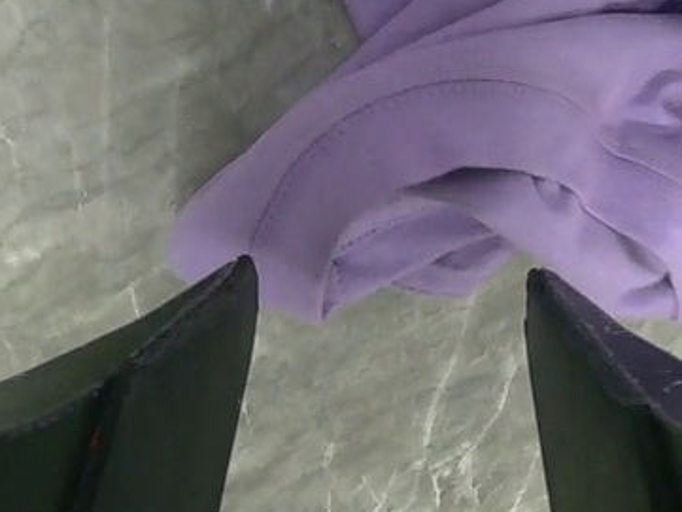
* **the spot at pixel (494, 80) depth from viewpoint:** 0.16 meters
* **the spot at pixel (673, 403) distance to camera:** 0.08 meters
* **dist the spot at pixel (203, 409) to the spot at pixel (596, 150):** 0.12 meters
* **the spot at pixel (176, 373) depth value:** 0.11 meters
* **camera-to-spot at pixel (203, 409) distance:** 0.12 meters
* **direct distance the spot at pixel (673, 403)–the spot at pixel (176, 373):** 0.07 meters
* **camera range to the spot at pixel (596, 150):** 0.19 meters
* **the spot at pixel (293, 152) distance from viewpoint:** 0.16 meters
